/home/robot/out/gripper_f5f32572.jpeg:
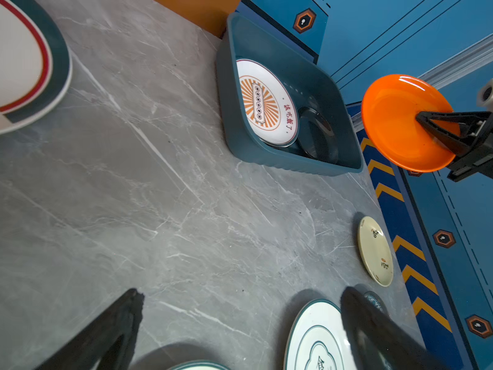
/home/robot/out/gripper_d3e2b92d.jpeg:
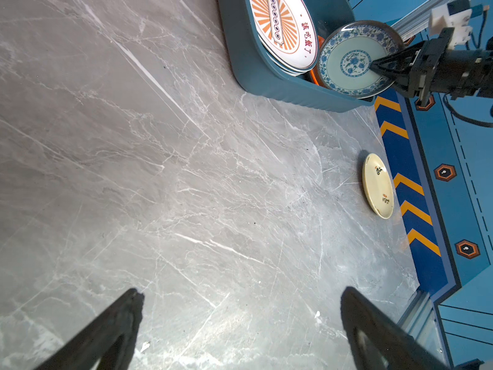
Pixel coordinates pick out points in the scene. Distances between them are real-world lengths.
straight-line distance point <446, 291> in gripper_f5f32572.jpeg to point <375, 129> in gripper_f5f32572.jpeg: 0.554 m
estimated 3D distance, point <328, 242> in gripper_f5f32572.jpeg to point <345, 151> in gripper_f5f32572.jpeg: 0.214 m
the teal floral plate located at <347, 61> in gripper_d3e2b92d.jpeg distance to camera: 0.411 m
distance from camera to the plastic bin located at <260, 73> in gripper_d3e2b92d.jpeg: 0.262 m
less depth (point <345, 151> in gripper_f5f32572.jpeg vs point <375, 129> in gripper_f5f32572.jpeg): Point <375, 129> in gripper_f5f32572.jpeg
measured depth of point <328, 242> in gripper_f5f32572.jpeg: 0.429 m
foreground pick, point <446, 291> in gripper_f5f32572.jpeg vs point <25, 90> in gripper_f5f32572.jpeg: Point <25, 90> in gripper_f5f32572.jpeg
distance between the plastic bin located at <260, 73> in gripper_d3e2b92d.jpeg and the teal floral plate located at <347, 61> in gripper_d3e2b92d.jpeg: 0.254 m
